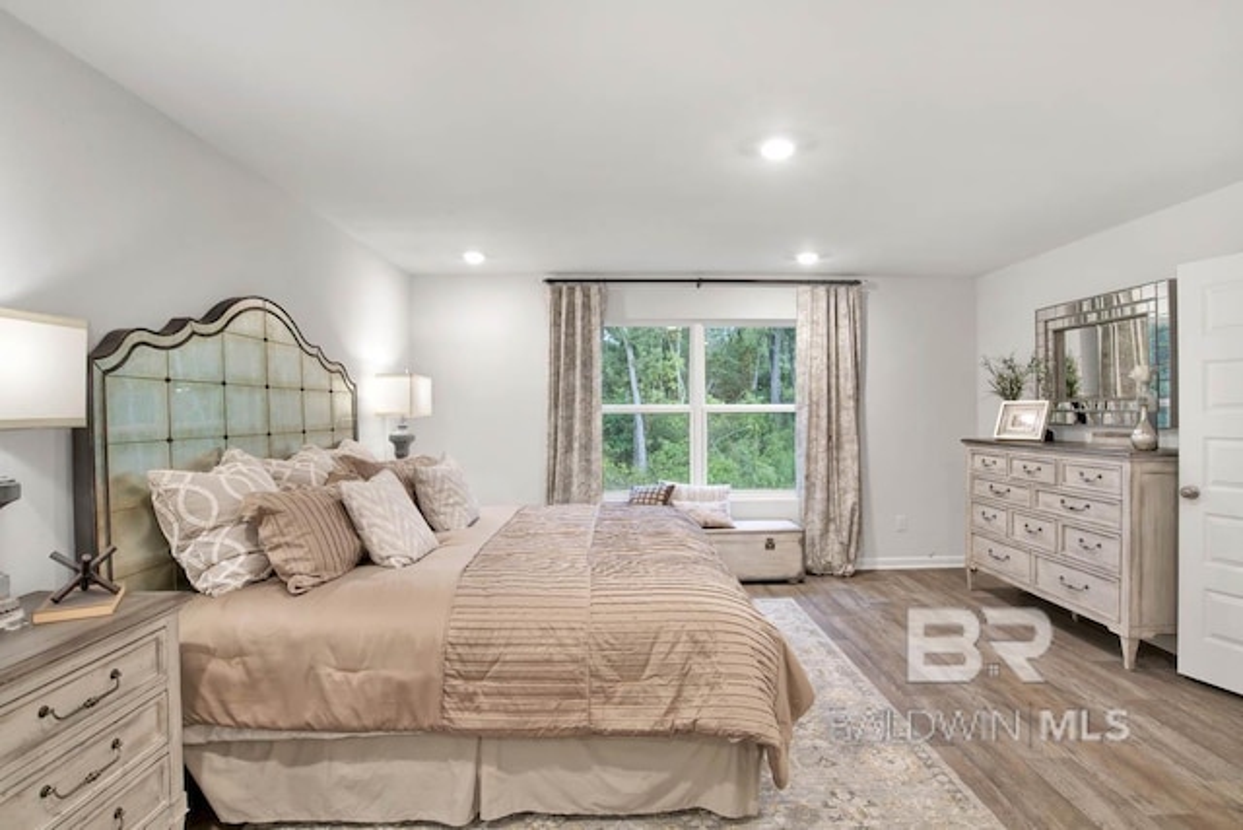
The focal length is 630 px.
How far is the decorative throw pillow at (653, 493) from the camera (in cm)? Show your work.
Opposite edges: (628, 493), (673, 492)
Physical span ≈ 34.8 cm
Span in the image = √((673 - 628)² + (493 - 492)²) = 45 px
Depth = focal length × physical span / span in the image = 630 × 34.8 / 45 = 487.2 cm
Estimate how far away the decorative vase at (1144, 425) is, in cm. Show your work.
Opposite edges: (1144, 403), (1144, 450)
Physical span ≈ 24.7 cm
Span in the image = 450 - 403 = 47 px
Depth = focal length × physical span / span in the image = 630 × 24.7 / 47 = 331.1 cm
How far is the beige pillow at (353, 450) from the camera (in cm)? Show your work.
Opposite edges: (331, 449), (378, 456)
Physical span ≈ 25.2 cm
Span in the image = √((378 - 331)² + (456 - 449)²) = 48 px
Depth = focal length × physical span / span in the image = 630 × 25.2 / 48 = 330.8 cm
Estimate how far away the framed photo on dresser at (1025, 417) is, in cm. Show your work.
Opposite edges: (995, 419), (1048, 419)
Physical span ≈ 36.5 cm
Span in the image = 1048 - 995 = 53 px
Depth = focal length × physical span / span in the image = 630 × 36.5 / 53 = 433.9 cm
